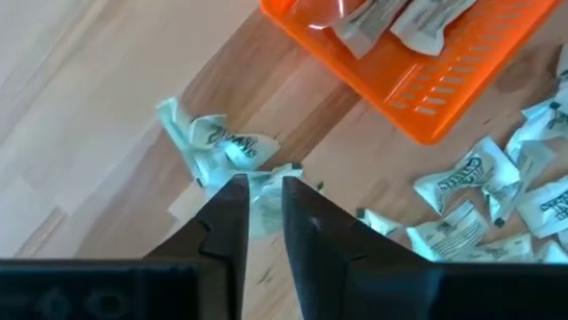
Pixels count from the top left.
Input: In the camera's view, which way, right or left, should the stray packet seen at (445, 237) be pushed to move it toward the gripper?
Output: left
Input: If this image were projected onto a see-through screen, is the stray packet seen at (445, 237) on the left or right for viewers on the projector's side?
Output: right
